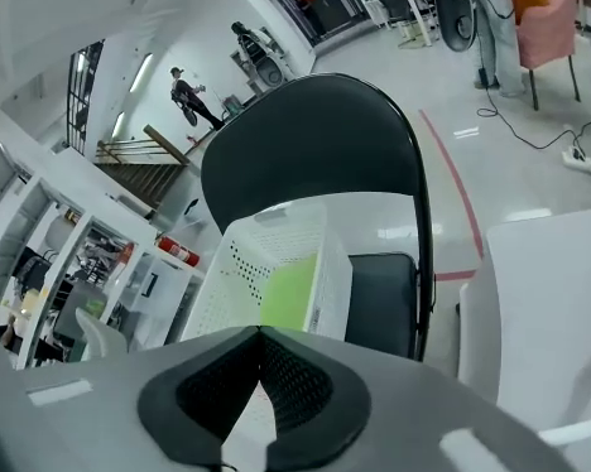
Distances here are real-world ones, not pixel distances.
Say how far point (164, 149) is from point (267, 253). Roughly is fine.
about 169 inches
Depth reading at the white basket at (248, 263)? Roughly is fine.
about 18 inches
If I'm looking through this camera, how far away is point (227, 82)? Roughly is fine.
about 120 inches
